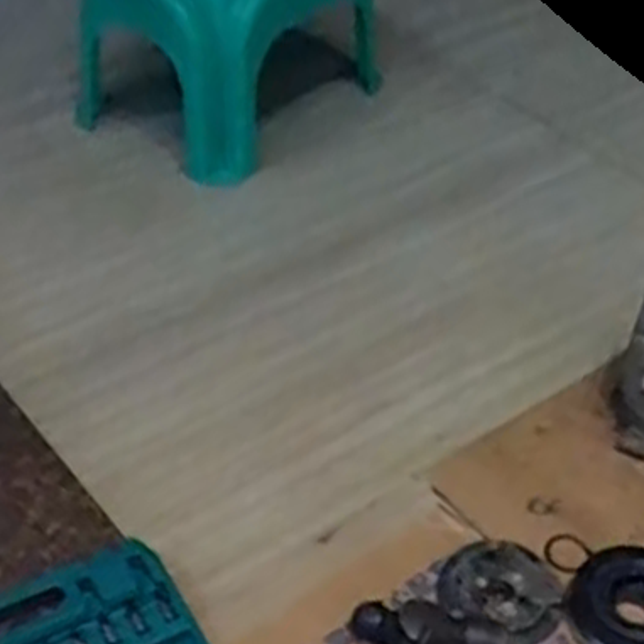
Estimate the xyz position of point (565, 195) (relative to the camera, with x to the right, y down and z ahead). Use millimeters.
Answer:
(324, -167, 1536)

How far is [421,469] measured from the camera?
109.5 centimetres

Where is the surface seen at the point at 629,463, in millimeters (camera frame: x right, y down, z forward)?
(298, 137, 1094)

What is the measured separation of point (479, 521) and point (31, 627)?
40.7cm

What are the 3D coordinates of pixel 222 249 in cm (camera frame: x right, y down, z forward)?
(-12.6, -9.1, 144.8)

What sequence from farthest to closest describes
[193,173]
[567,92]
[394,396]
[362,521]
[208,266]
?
[567,92], [193,173], [208,266], [394,396], [362,521]

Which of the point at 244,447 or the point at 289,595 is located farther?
the point at 244,447

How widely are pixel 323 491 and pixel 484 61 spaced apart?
3.401 feet

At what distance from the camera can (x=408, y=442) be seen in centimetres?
112.7

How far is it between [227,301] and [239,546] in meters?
0.411

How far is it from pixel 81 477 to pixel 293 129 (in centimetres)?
74.8

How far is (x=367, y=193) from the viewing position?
5.101ft

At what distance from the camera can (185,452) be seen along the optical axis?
1.132 m

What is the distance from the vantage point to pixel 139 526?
3.400ft

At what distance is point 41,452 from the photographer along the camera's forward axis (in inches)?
44.46

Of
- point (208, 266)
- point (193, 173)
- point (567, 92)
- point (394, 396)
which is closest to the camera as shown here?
point (394, 396)

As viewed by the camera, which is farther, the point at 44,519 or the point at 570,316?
the point at 570,316

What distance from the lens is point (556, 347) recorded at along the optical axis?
4.124ft

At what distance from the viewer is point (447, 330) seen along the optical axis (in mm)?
1279

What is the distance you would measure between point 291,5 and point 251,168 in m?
0.218

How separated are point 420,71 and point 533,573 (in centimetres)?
108.7

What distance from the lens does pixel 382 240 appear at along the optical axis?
1.452 metres

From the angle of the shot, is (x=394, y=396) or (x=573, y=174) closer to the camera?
(x=394, y=396)
